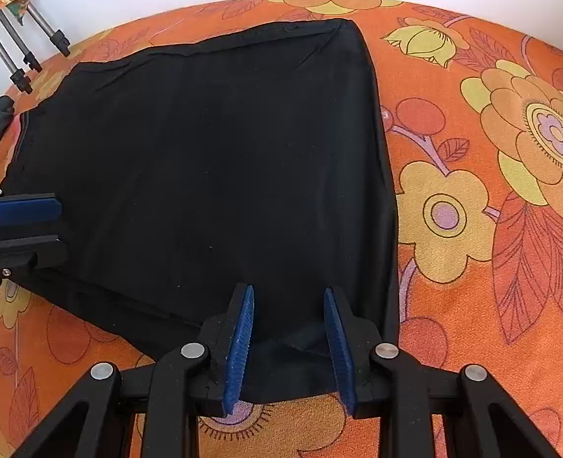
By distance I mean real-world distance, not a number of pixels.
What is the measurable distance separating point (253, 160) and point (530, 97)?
0.228 m

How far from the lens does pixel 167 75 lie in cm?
20.0

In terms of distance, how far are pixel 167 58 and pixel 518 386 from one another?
0.323 meters

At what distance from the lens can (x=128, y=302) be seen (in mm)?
145

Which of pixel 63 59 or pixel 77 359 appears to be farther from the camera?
pixel 63 59

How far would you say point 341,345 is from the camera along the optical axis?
8.7cm

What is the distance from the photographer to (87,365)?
5.45 inches

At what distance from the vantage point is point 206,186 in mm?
160

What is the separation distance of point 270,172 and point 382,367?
0.365 ft

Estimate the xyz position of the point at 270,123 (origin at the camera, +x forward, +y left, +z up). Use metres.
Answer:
(0.167, 0.006, 0.060)

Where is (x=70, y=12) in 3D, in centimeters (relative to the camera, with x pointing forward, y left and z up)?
(30.3, 34.8, 34.8)

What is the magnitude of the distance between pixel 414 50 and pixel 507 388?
0.244 m

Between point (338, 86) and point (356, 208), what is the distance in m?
0.085

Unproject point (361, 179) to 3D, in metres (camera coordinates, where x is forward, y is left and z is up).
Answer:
(0.144, -0.039, 0.024)

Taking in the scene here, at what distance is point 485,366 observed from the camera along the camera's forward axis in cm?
10.9

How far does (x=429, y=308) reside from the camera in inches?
5.00

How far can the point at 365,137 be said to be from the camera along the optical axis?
0.152 metres

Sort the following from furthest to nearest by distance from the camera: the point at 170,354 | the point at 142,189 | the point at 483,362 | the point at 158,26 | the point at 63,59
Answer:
the point at 63,59
the point at 158,26
the point at 142,189
the point at 483,362
the point at 170,354

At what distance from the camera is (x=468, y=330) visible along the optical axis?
0.390 ft

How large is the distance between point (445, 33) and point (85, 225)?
333 millimetres

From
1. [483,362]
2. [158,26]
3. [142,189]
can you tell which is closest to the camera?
[483,362]

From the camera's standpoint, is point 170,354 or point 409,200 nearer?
point 170,354
